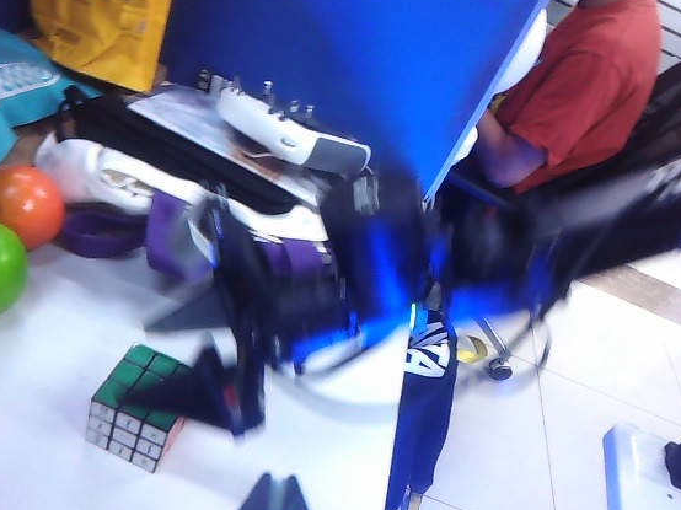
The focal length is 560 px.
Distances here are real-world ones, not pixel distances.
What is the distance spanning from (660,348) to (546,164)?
140.0 centimetres

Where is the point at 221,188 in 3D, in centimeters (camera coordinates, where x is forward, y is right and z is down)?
(59.3, -12.6, -7.1)

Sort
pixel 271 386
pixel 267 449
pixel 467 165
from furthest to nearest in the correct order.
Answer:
pixel 467 165, pixel 271 386, pixel 267 449

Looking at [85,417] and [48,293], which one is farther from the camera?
[48,293]

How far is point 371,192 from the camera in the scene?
1.075 feet

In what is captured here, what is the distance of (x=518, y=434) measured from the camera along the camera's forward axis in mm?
1577

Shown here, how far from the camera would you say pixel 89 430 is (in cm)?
40.0

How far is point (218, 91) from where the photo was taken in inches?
30.94

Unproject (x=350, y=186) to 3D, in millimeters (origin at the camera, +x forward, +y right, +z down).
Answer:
(334, 6, -41)

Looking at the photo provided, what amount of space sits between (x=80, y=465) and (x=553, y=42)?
3.770 feet

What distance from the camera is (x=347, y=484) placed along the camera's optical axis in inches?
18.11

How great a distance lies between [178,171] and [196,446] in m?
0.28

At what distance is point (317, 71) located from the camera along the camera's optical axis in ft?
2.48

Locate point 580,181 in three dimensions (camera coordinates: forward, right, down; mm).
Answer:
(1340, 570, -175)

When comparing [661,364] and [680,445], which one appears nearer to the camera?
[680,445]

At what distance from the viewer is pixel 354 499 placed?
453 mm

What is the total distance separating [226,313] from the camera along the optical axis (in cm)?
38.8

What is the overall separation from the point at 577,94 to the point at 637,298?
1572 mm

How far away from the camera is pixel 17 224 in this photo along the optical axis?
0.47 metres

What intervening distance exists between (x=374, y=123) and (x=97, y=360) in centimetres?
49.2

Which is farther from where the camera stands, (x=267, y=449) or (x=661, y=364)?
(x=661, y=364)

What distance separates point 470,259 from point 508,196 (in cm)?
99.7

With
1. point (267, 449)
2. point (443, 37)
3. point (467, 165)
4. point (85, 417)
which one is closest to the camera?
point (85, 417)
